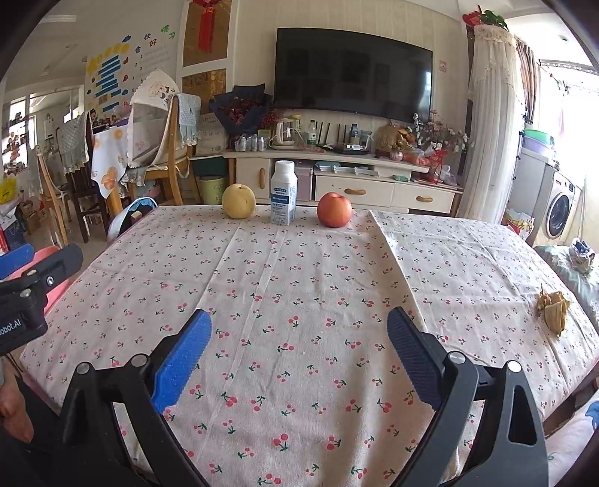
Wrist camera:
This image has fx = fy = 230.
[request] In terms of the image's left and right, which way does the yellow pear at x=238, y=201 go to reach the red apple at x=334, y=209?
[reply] right
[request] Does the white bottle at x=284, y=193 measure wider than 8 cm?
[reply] no
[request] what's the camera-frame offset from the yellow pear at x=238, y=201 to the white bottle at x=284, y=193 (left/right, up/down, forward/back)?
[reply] right 10.4 cm, then up 0.9 cm, then back 2.7 cm
